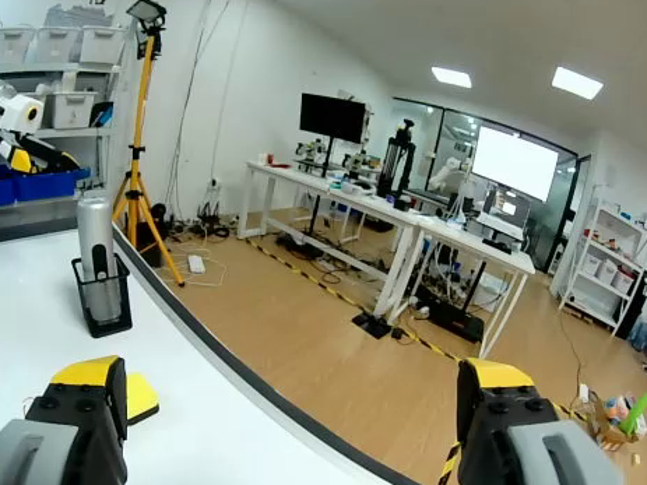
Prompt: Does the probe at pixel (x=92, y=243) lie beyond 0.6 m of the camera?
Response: Nope

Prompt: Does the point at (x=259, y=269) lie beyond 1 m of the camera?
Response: Yep

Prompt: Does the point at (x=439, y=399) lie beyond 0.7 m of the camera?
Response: Yep

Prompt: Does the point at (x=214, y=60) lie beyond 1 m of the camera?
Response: Yep

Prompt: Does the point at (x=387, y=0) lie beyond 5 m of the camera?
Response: Nope

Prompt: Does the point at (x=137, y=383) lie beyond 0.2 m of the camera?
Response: Yep

